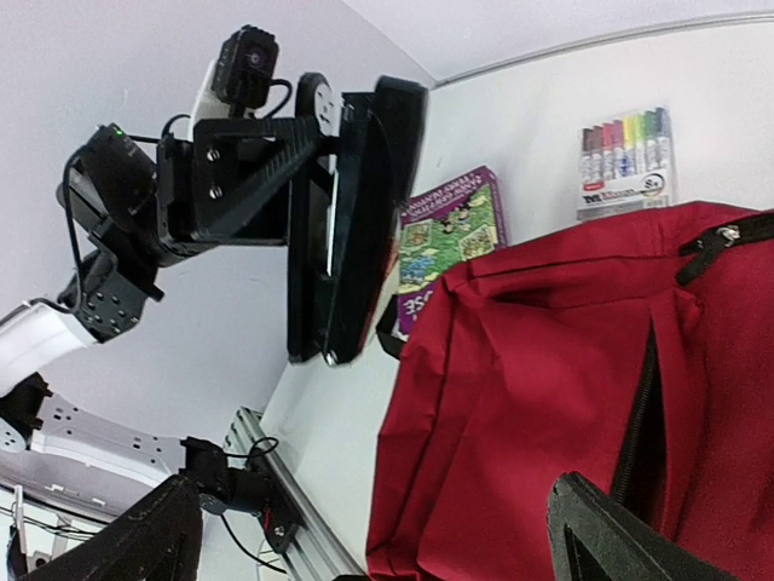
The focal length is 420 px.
**Would moving the gripper right in the camera's view bring it closer to the purple book?**
Yes

**Measured horizontally, which side edge of the photo is a longer distance from the red fabric at (525, 350): right or left?**
Left

